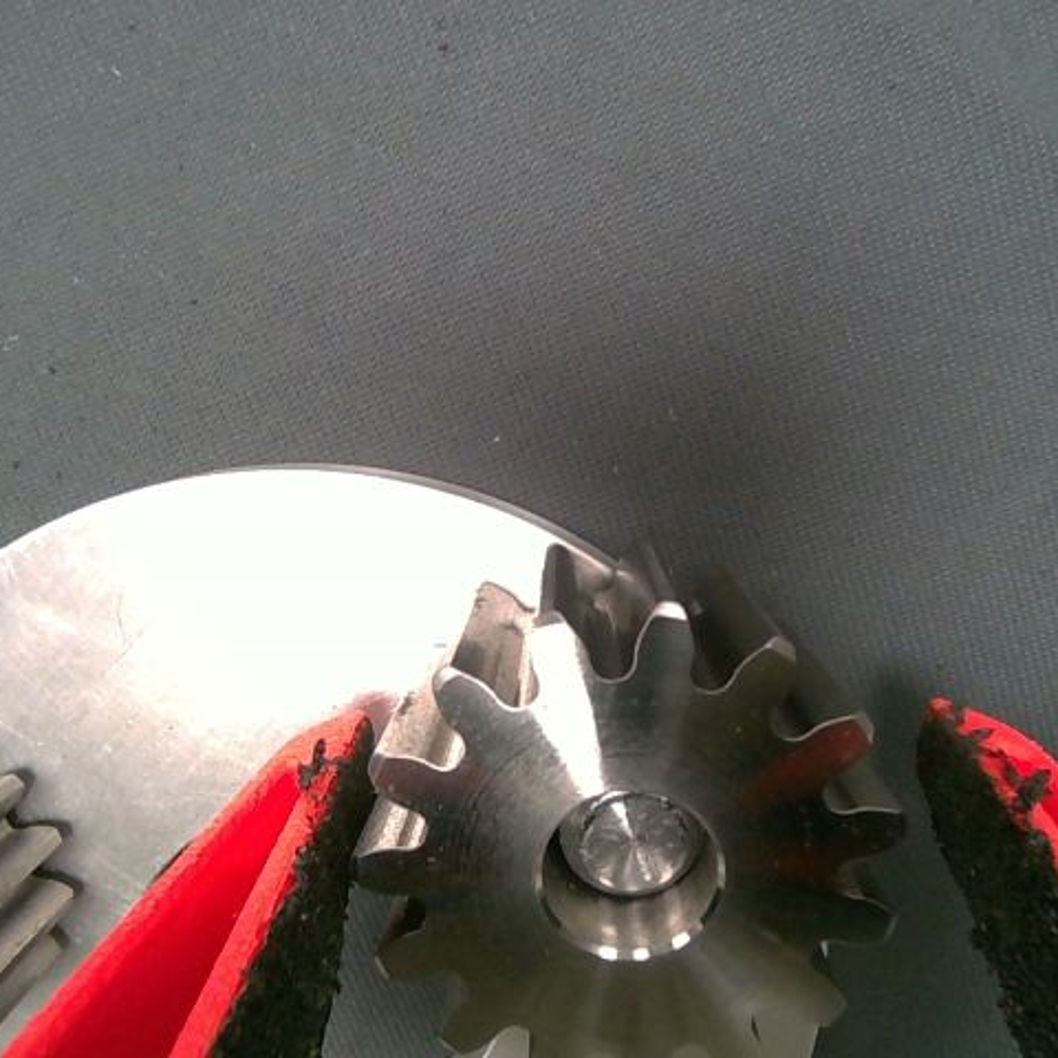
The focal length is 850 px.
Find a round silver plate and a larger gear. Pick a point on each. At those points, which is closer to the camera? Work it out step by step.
Round silver plate: pixel (195, 638), depth ≈ 9.9 cm
Larger gear: pixel (521, 805), depth ≈ 7.7 cm
Depths: 7.7 < 9.9
Closer: larger gear
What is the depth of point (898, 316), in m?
0.101
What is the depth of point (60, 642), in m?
0.099
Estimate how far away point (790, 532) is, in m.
0.107
